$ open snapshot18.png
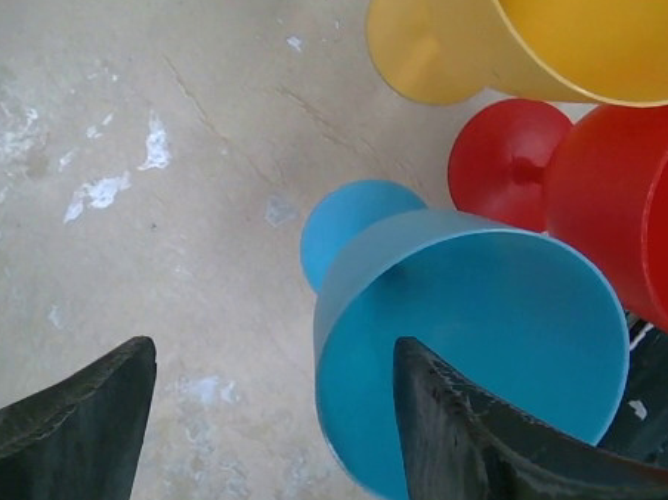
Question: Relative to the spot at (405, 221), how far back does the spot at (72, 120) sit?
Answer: 104 millimeters.

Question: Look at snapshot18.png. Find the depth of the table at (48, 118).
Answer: 281 millimeters.

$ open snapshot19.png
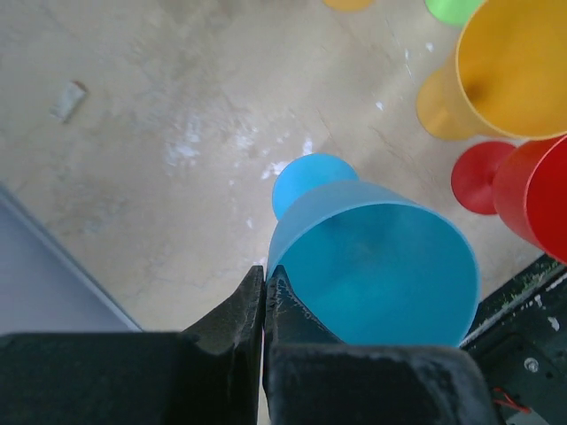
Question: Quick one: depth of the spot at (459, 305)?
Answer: 146 millimeters.

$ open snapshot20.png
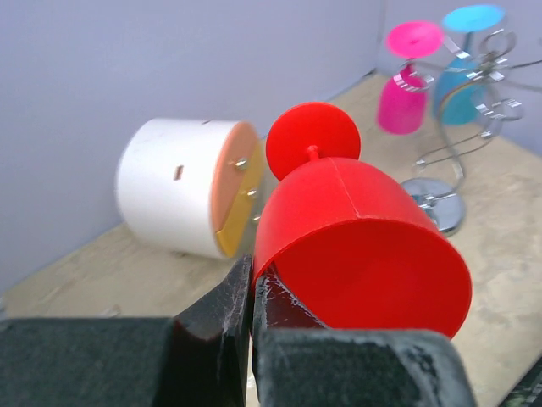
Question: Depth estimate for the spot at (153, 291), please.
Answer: 640 millimeters.

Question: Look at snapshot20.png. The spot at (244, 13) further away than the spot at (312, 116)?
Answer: Yes.

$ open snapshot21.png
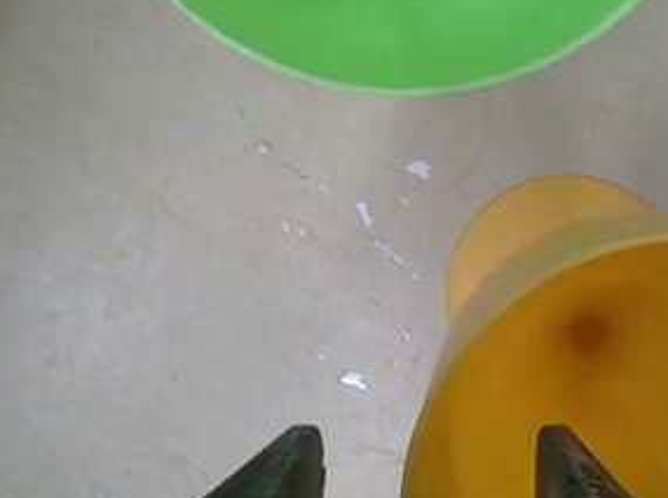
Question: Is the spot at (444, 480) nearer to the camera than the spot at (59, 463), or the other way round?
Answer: The spot at (444, 480).

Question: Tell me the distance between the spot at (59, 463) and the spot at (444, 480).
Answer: 209 millimeters.

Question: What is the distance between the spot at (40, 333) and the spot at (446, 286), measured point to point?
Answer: 131 millimeters.

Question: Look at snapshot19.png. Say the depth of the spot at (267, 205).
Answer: 400 millimeters.

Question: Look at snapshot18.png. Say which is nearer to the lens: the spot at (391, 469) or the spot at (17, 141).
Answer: The spot at (391, 469).

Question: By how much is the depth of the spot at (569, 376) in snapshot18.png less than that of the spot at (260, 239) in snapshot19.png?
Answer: 234 millimeters.

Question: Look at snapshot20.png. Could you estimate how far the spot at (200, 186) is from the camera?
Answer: 474 millimeters.

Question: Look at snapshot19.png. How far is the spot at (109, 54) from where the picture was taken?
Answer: 407 millimeters.

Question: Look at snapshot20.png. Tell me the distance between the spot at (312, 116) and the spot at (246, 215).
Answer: 365 millimeters.

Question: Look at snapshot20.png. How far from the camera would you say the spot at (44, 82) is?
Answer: 513 millimeters.

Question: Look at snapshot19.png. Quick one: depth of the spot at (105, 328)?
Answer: 471 millimeters.

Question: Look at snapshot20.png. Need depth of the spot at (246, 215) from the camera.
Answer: 591 millimeters.

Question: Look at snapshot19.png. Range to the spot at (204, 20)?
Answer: 378 millimeters.

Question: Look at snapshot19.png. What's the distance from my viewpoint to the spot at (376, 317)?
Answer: 179 millimeters.

